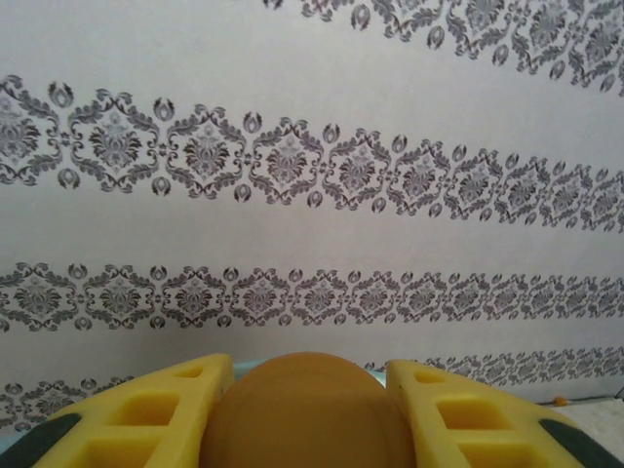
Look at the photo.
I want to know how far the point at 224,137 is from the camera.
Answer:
It's roughly 27.2 cm from the lens.
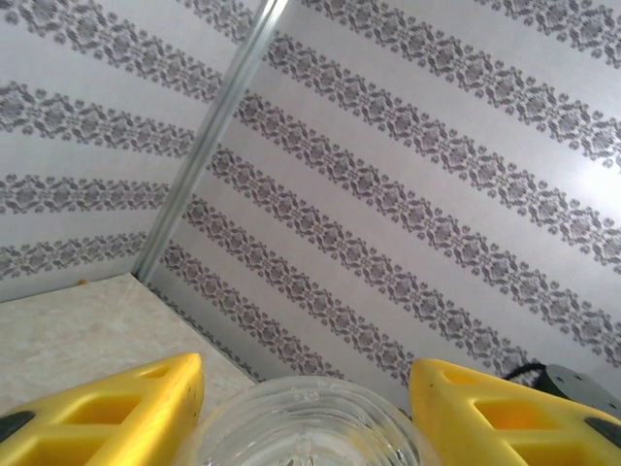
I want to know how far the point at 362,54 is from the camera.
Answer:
It's roughly 73.9 cm from the lens.
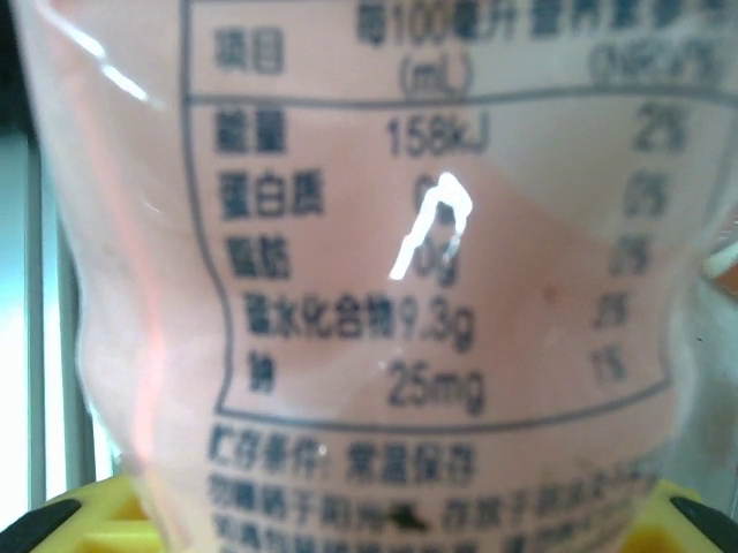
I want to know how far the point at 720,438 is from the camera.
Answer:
It's roughly 22.0 cm from the lens.
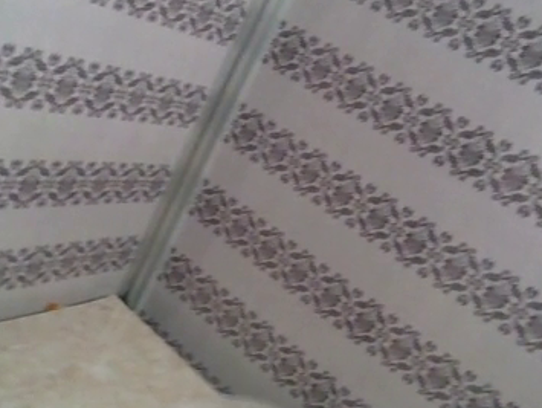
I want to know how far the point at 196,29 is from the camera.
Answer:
It's roughly 81.3 cm from the lens.
